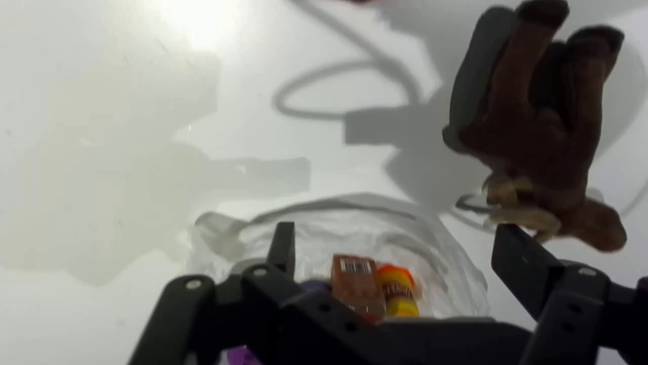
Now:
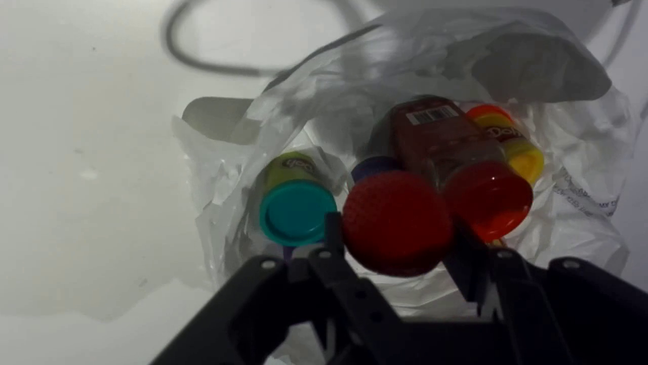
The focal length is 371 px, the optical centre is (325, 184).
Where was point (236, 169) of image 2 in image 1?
[221, 271]
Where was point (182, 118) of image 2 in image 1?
[194, 224]
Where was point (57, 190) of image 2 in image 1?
[93, 242]
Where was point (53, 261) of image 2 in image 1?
[64, 288]
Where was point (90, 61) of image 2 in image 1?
[152, 176]
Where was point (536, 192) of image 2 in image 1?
hidden
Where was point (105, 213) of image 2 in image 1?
[117, 265]
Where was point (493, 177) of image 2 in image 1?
hidden
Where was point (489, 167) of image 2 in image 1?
[371, 316]
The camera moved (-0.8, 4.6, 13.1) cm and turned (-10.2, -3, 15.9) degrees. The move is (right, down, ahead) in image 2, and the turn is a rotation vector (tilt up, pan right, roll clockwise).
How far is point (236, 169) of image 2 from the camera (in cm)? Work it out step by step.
In image 1: (221, 271)
Lens distortion: small
Without the rotation = (221, 271) rotated by (10.2, 3, -15.9) degrees = (262, 225)
Disparity in y = 225 - 169 = 56 px
Pixels from centre = 225 - 184 = 41 px
Depth = (focal length · move down - pixels from centre · move ahead) / disparity = (371 · 4.6 - 41 · 13.1) / 56 = (1706.6 - 537.1) / 56 = 1169.5 / 56 = 20.9 cm
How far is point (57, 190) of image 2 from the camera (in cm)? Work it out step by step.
In image 1: (93, 242)
Lens distortion: small
Without the rotation = (93, 242) rotated by (10.2, 3, -15.9) degrees = (139, 231)
Disparity in x = 139 - 57 = 82 px
Pixels from centre = 139 - 325 = -186 px
Depth = (focal length · move right - pixels from centre · move ahead) / disparity = (371 · (-0.8) - (-186) · 13.1) / 82 = (-296.8 - (-2436.6)) / 82 = 2139.8 / 82 = 26.1 cm
